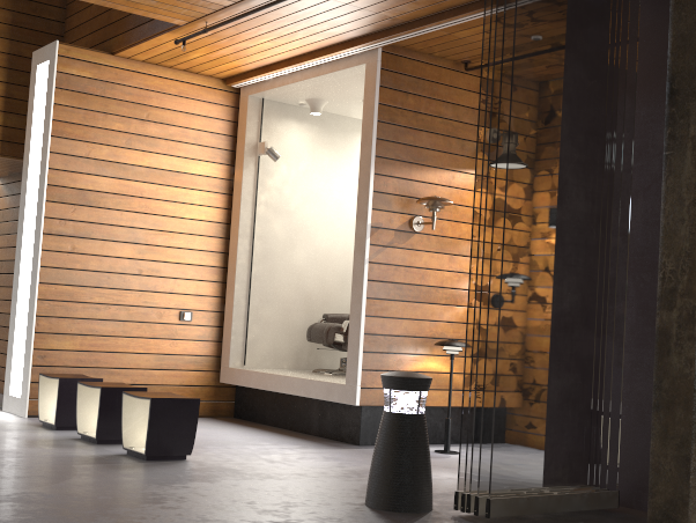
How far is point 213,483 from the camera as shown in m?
5.62

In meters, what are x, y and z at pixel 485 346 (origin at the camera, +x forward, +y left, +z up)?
(5.18, -0.69, -0.43)

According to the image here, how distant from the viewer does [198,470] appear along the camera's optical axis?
6.04 meters

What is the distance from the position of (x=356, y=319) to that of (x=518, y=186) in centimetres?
276

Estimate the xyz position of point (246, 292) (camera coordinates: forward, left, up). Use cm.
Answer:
(920, 91, -28)

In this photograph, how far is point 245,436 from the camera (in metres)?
7.91

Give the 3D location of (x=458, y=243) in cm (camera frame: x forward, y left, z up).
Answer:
(822, -88, 14)

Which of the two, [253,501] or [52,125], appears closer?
[253,501]

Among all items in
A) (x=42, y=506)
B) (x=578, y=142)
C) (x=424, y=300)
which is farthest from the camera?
(x=424, y=300)

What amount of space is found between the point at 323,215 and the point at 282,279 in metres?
0.76

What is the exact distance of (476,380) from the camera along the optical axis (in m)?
5.15

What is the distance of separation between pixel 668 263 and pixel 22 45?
7.51 metres

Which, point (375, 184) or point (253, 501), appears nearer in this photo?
point (253, 501)

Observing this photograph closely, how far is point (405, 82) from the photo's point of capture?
790 cm

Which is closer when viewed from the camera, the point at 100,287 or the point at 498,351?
the point at 498,351

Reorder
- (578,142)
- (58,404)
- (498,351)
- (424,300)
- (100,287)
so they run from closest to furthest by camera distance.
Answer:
(498,351)
(578,142)
(58,404)
(424,300)
(100,287)

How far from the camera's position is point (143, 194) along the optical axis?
28.9 ft

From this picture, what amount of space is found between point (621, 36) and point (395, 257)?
108 inches

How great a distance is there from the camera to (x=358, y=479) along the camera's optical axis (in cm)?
613

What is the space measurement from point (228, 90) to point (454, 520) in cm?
538

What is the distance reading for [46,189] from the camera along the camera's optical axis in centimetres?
827

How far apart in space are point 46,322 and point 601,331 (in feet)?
15.4

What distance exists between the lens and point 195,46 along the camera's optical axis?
8.21 m
